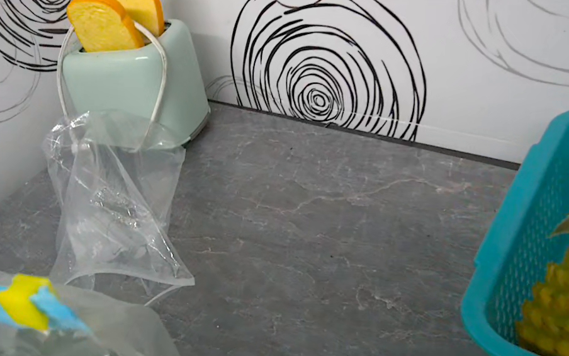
Work out how far the surface at column 389, row 87 is from the camera's viewpoint.
~63.7 centimeters.
Tell me the distance between the camera and the surface at column 500, row 50.
~54.7 centimeters.
Quick one: the surface at column 259, row 228 or the surface at column 26, row 127, which is farther out from the camera?
The surface at column 26, row 127.
Where along the depth axis is the surface at column 103, row 167, counting from the camera?
~52.9 centimeters.
between the surface at column 407, row 222 and the surface at column 267, row 315 which is further from camera
The surface at column 407, row 222.
